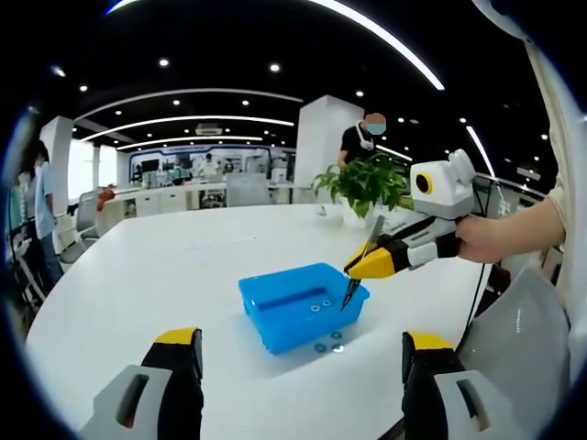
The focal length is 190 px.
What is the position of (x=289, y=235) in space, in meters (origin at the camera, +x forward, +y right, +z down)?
(0.676, -0.051, -0.010)

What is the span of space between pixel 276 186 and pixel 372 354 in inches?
113.04

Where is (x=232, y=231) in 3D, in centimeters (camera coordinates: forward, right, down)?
(67.0, -25.9, -2.3)

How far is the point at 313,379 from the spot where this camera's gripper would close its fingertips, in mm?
126

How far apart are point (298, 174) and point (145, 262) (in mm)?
3381

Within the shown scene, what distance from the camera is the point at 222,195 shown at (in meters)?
4.155

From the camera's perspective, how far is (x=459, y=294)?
343 millimetres

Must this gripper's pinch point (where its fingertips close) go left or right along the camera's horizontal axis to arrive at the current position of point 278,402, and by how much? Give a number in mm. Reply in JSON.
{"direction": "left", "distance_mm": 31}

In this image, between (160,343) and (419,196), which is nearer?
(160,343)

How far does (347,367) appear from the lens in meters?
0.200

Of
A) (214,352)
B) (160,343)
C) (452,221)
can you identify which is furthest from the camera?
(214,352)

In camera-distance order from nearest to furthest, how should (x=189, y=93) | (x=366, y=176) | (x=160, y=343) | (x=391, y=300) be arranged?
(x=160, y=343), (x=391, y=300), (x=366, y=176), (x=189, y=93)

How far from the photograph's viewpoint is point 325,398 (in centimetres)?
15.7

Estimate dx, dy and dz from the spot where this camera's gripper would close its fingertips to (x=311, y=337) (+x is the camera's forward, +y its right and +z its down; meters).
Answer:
(0.121, 0.006, 0.076)

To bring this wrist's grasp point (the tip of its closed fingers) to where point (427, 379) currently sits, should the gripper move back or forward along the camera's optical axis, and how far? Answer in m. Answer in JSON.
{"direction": "back", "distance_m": 0.066}

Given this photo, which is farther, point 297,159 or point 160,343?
point 297,159

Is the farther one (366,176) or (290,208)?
(290,208)

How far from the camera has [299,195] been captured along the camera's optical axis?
330.1cm

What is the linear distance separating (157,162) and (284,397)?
5.437 meters

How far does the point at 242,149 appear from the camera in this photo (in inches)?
186.98

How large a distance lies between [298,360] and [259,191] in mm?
1831

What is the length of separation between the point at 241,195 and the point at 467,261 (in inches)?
69.36

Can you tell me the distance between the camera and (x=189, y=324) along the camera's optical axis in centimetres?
23.6

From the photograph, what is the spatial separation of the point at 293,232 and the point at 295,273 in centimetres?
38.6

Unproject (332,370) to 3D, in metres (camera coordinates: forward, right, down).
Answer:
(0.195, 0.035, 0.162)

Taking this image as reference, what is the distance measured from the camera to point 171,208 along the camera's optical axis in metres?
2.081

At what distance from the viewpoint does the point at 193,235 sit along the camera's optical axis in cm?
59.7
